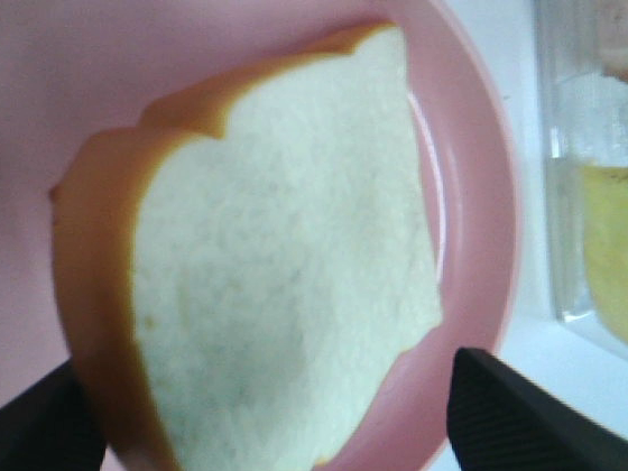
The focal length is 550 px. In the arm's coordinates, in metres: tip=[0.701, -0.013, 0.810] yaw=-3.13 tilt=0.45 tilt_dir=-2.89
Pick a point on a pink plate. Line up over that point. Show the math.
Pink plate: pixel (24, 77)
Where the gripper would land: (183, 289)
Error right in the image ≈ -0.041 m
Error up in the image ≈ 0.064 m
Image right, in the arm's axes = (cos(yaw), sin(yaw)) = (cos(-3.13), sin(-3.13)) = (-1.000, -0.012)
Image up, in the arm's axes = (-sin(yaw), cos(yaw)) = (0.012, -1.000)
Move = error right × image right + error up × image up = -0.041 × (-1.000, -0.012) + 0.064 × (0.012, -1.000) = (0.042, -0.064) m
Target = tip + move = (0.701, -0.013) + (0.042, -0.064) = (0.743, -0.077) m
Length of the move = √(0.042² + (-0.064)²) = 0.077 m
Lined up already (within 0.02 m)? 0.077 ≥ 0.02, so no
